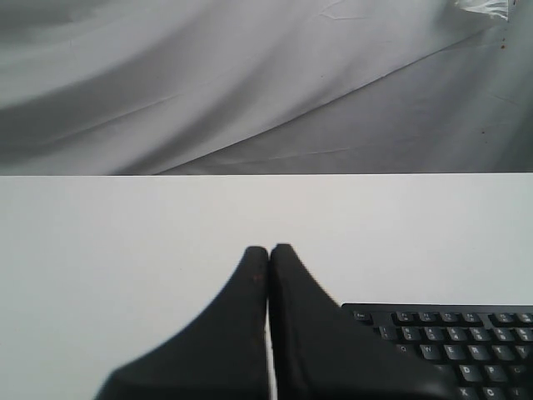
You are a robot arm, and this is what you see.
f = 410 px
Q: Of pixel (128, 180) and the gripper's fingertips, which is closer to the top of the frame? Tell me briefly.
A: Pixel (128, 180) is nearer the top of the frame than the gripper's fingertips.
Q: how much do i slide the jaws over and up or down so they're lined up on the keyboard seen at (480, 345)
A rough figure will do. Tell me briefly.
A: I'd say 163 mm right and 156 mm down.
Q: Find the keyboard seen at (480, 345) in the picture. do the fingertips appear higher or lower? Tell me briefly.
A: The fingertips are higher in the picture.
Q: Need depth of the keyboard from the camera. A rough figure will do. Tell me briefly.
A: Close to 316 mm.
